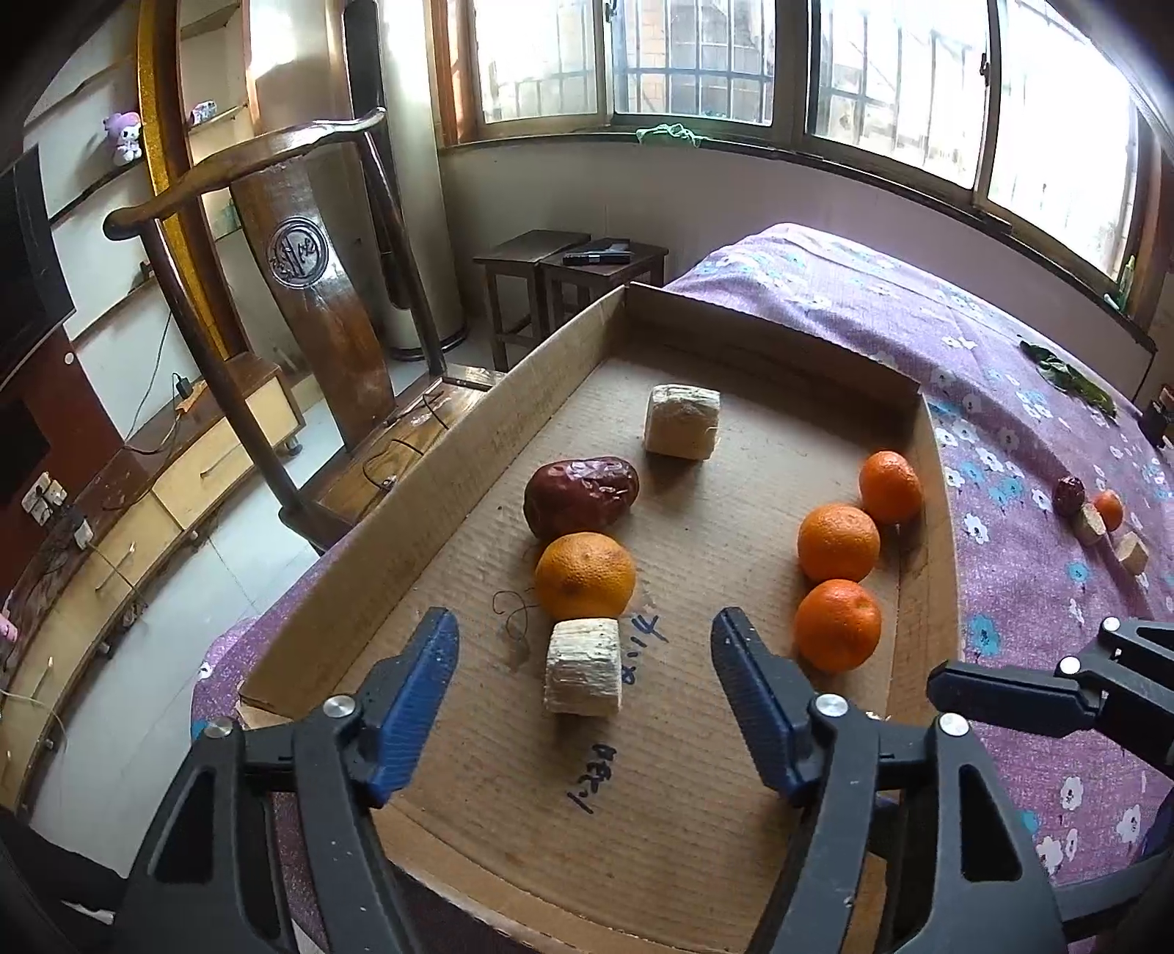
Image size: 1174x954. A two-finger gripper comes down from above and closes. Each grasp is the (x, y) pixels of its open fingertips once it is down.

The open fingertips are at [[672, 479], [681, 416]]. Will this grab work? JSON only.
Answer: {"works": true}

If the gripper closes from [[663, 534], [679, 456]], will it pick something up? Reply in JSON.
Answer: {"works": false, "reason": "finger_hits_object"}

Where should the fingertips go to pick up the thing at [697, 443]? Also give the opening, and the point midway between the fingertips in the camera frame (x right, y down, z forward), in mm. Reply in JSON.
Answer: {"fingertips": [[605, 418], [753, 476]], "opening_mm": 76, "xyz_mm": [43, -23, 207]}

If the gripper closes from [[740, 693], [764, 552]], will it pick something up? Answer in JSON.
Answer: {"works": false, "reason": "misses"}

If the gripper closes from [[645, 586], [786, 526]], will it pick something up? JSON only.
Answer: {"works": false, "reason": "misses"}

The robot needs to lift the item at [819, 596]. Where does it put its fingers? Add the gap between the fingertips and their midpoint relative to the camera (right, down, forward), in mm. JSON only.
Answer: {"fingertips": [[781, 585], [869, 691]], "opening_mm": 56, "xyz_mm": [90, 54, 146]}

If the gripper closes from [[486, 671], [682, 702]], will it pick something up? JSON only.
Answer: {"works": true}

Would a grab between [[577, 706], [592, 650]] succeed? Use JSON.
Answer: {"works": false, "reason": "too_narrow"}

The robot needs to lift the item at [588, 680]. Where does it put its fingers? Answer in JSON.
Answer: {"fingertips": [[516, 673], [649, 679]]}

